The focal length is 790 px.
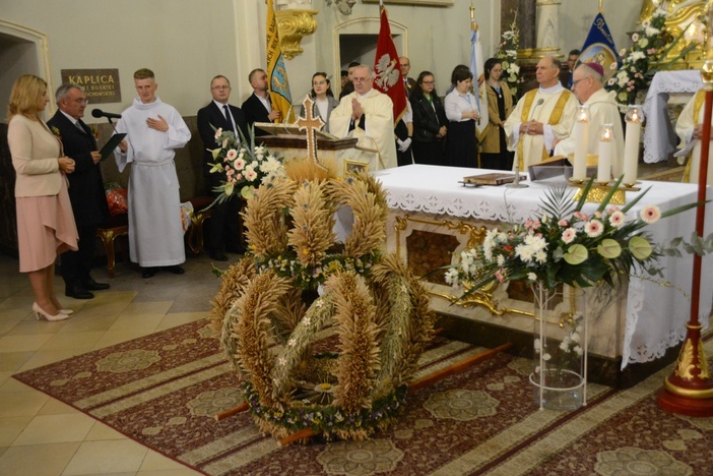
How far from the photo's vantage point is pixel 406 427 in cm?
380

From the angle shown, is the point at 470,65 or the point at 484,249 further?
the point at 470,65

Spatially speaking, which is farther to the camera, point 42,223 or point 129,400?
point 42,223

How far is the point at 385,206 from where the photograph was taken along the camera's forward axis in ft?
12.6

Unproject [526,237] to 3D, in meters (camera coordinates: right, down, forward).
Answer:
(0.78, 0.00, 3.59)

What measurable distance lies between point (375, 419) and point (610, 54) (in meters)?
9.15

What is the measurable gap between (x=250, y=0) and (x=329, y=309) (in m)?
5.62

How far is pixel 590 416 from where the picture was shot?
3850mm

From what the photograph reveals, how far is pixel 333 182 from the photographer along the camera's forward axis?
12.5 feet

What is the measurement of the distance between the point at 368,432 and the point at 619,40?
10395 mm

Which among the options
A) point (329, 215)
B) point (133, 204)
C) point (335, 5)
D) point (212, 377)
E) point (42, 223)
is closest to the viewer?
point (329, 215)

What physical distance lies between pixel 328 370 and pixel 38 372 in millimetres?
1939

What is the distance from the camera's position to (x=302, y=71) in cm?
874

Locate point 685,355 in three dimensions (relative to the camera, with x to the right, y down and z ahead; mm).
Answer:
(1615, 577, 3868)

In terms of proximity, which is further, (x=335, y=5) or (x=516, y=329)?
(x=335, y=5)

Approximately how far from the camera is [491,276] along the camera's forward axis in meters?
3.80

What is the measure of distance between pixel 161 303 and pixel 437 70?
20.2 ft

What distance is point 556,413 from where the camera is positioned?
3.91 meters

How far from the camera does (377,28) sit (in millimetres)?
9972

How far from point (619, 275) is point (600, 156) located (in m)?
0.61

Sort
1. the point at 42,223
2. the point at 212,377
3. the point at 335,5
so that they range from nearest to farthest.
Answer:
the point at 212,377, the point at 42,223, the point at 335,5

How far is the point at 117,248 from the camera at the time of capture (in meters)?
7.63

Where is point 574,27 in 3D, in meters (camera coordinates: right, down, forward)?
(3.54, -3.41, 12.81)
